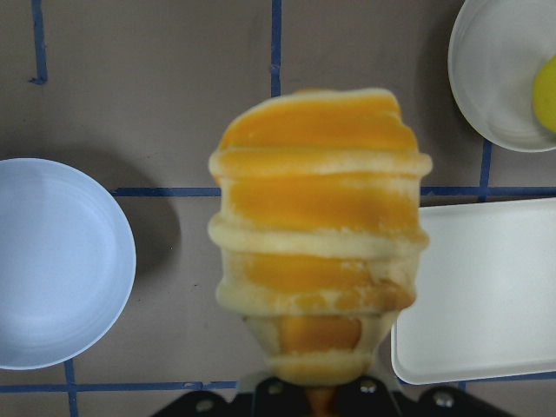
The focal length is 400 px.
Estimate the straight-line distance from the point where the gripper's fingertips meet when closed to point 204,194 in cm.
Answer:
31.1

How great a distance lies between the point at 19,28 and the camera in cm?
40.5

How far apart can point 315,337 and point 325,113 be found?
6.0 cm

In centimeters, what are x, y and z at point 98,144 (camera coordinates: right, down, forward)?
(-19.8, -6.6, 43.1)

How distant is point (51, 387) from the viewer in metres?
0.48

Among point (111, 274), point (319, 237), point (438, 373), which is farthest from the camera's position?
point (438, 373)

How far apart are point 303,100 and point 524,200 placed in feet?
1.46

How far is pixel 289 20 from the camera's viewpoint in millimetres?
417

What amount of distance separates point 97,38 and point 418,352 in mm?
507

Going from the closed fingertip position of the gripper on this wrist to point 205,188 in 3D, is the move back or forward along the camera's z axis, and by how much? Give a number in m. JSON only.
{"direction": "forward", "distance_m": 0.285}

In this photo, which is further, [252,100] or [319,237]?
[252,100]

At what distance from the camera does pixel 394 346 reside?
0.49 m

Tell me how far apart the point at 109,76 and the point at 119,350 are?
31.4 centimetres

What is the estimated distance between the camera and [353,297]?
0.10 m

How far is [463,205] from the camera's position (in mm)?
461

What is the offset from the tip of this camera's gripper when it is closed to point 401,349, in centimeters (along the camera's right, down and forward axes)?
(13.4, 11.6, 33.1)

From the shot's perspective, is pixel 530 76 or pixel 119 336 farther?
pixel 119 336

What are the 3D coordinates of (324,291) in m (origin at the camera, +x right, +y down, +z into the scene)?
(0.011, 0.022, 0.103)

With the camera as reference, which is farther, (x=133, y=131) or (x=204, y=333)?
(x=204, y=333)

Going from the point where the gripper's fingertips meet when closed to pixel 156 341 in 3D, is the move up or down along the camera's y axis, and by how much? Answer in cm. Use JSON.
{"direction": "down", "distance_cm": 10.2}

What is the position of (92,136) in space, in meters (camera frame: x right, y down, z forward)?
(-0.204, -0.074, 0.429)

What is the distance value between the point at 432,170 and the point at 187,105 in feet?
0.92

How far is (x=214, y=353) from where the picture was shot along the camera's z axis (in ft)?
1.58

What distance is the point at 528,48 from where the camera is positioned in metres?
0.43

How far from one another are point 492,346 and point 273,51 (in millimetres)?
438

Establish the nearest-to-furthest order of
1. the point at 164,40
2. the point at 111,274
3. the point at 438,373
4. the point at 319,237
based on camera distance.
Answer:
1. the point at 319,237
2. the point at 164,40
3. the point at 111,274
4. the point at 438,373

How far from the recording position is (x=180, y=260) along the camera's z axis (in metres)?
0.46
